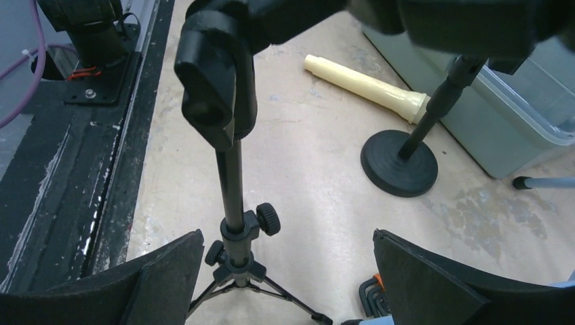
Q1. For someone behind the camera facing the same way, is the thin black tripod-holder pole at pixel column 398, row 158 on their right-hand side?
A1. yes

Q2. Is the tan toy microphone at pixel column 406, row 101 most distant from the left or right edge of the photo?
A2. left

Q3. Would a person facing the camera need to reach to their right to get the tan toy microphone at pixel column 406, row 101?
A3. no

